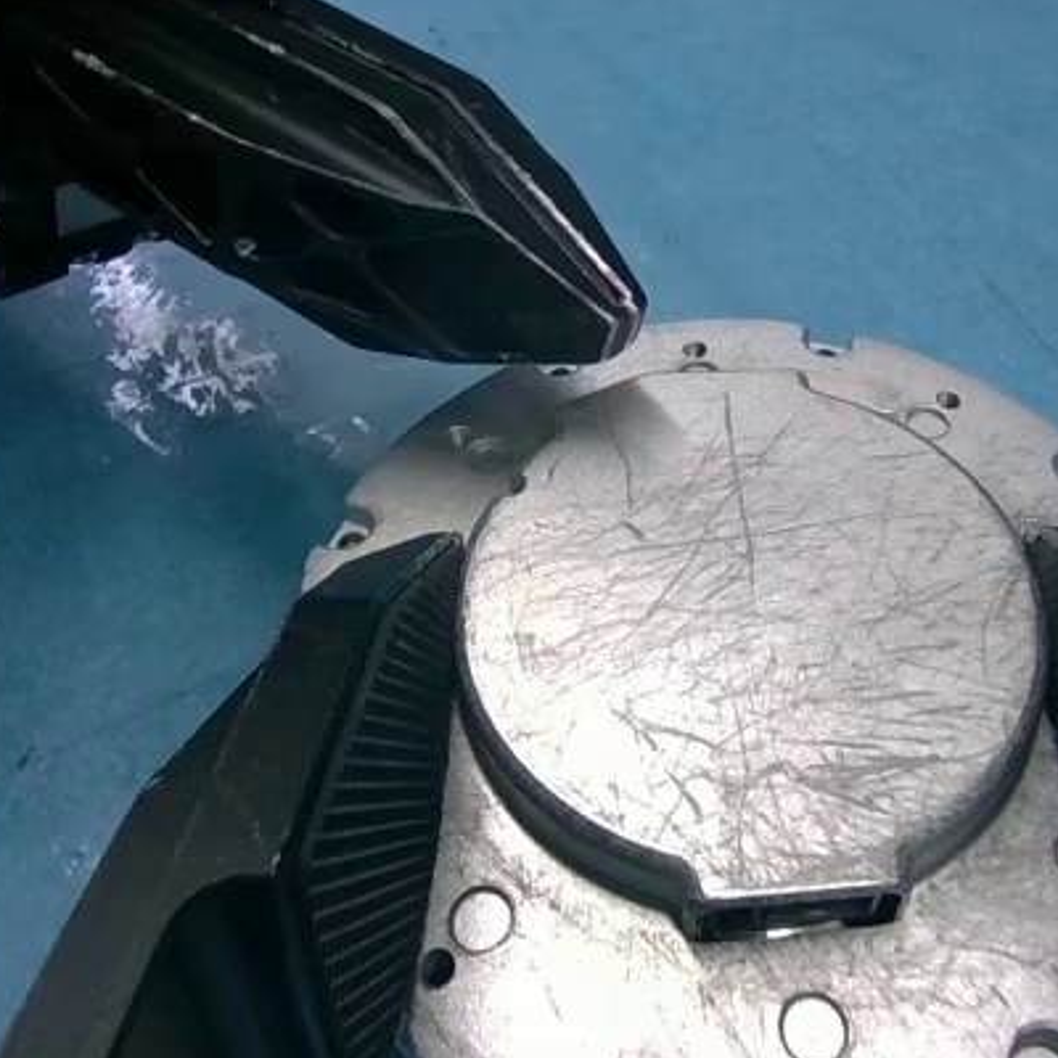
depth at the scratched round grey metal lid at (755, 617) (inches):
4
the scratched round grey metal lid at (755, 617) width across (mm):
52
